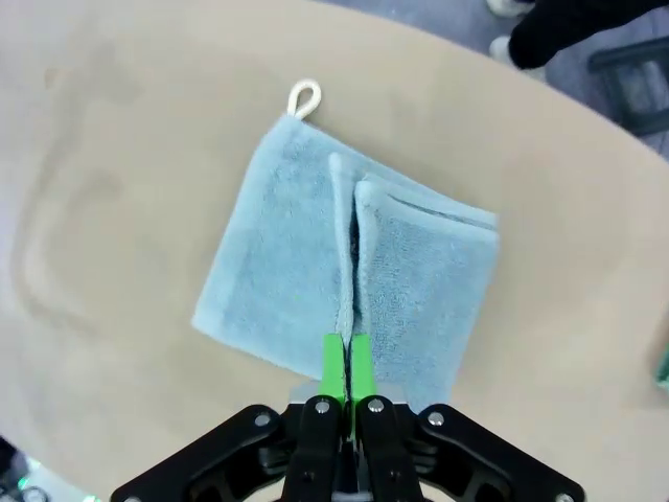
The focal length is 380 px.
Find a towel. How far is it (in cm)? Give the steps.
Pixel: (296, 234)
Edges: (230, 220), (477, 313)
Apparent size = √((477 − 230)² + (313 − 220)²) = 264 px
Physical size ≈ 20.4 cm
Depth = focal length × physical size / apparent size = 380 × 20.4 / 264 = 29.4 cm
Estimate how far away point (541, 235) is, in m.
0.270
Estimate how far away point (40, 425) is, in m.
0.342
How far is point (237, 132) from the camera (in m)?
0.267
